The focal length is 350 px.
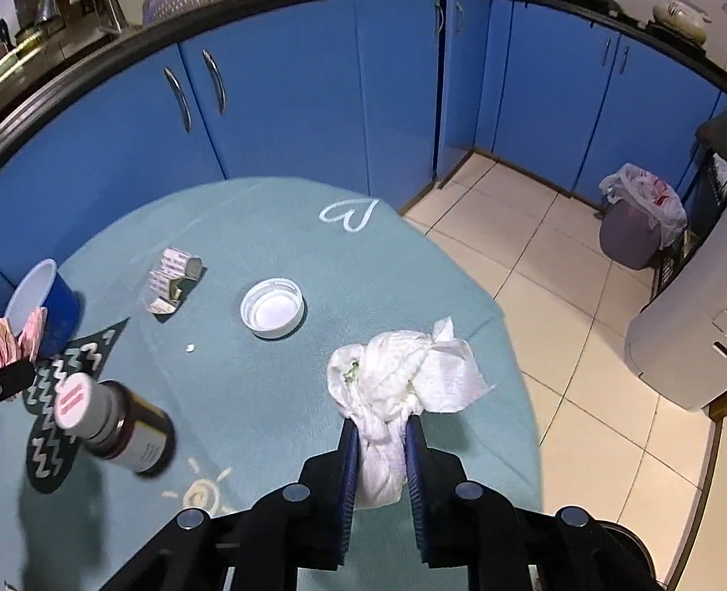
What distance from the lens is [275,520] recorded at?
0.061 metres

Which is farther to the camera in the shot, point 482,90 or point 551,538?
point 482,90

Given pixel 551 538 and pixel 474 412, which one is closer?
pixel 551 538

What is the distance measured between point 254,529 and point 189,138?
55.1 cm

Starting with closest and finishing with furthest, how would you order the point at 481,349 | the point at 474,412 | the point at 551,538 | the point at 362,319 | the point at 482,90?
the point at 551,538 → the point at 474,412 → the point at 481,349 → the point at 362,319 → the point at 482,90

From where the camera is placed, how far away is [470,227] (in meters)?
1.126

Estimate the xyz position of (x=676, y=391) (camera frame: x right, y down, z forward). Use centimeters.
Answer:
(89.0, 23.8, 65.6)

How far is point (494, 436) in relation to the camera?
0.160 metres

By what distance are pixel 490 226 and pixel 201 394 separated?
1114mm

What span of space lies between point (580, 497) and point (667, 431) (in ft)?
1.197

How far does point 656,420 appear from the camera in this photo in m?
0.662

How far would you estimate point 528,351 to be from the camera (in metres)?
0.833

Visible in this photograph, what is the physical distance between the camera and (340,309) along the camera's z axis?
0.219 meters

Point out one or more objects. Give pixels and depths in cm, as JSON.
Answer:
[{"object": "brown bottle", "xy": [117, 424], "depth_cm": 13.1}, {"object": "white tissue wad", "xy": [398, 373], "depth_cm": 12.6}]

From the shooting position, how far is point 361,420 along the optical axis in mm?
117

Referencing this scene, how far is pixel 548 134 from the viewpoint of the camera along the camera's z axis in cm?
110.0

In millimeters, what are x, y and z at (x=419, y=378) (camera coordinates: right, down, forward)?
(21, 31, 126)

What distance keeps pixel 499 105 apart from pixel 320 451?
141.6cm
